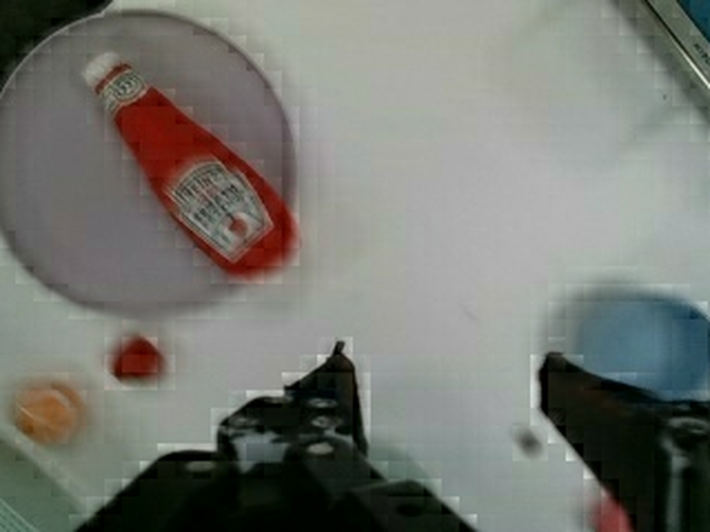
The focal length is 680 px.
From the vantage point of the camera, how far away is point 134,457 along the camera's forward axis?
547 mm

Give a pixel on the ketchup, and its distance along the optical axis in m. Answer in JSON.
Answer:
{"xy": [189, 191], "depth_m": 0.518}

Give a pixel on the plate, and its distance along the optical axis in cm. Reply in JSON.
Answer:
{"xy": [49, 233], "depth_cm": 53.7}

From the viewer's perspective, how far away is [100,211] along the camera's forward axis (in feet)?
1.773

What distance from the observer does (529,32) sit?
0.570 m

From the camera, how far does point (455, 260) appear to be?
1.864ft

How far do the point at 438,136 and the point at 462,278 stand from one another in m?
0.119

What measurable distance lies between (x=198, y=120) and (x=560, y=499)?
1.392ft

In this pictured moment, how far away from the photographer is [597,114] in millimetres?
576

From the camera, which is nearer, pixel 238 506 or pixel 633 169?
pixel 238 506

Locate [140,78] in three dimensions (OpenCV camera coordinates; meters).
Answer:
(-0.170, -0.149, 0.536)

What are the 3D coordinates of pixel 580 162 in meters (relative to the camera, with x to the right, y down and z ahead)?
(0.186, -0.085, 0.577)

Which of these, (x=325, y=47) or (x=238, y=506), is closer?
(x=238, y=506)

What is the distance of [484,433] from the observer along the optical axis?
56.6 cm

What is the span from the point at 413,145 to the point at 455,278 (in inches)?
4.53

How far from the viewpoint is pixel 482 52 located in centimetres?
56.8

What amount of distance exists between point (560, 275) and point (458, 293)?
0.281ft

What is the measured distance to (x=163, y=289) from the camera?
0.549 m
